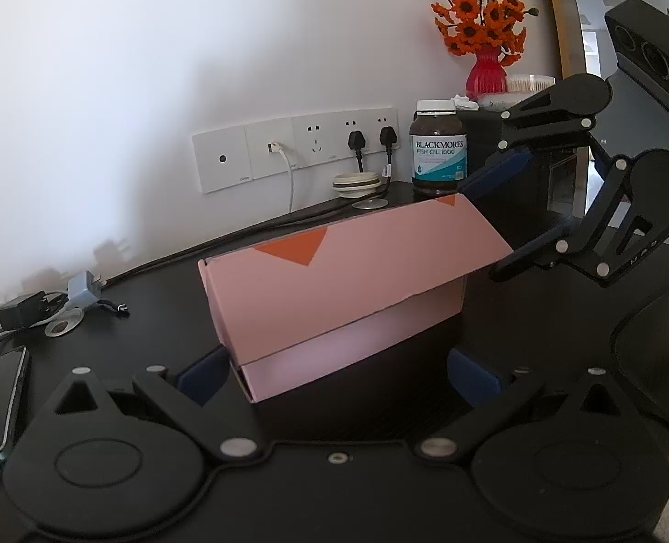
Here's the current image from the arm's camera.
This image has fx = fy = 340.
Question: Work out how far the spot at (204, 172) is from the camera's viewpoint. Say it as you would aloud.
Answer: Forty-seven centimetres.

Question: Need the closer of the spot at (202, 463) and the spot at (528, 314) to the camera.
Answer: The spot at (202, 463).

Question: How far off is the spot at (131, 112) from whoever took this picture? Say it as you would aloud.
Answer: Thirty-eight centimetres.

